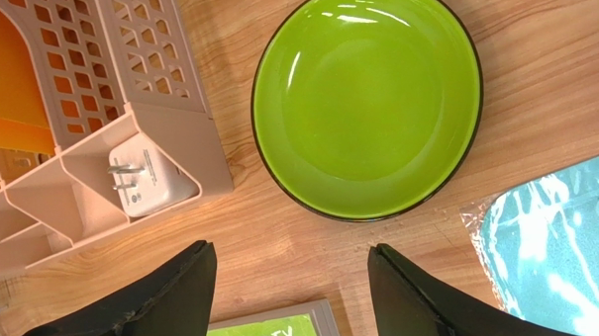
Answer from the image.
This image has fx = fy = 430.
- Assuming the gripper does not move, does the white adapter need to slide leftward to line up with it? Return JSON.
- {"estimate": false}
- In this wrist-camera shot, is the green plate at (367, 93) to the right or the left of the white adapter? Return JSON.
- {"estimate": "right"}
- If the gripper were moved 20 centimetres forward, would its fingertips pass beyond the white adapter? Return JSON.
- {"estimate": true}
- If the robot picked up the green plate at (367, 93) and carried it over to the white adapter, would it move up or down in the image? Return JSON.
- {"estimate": "down"}
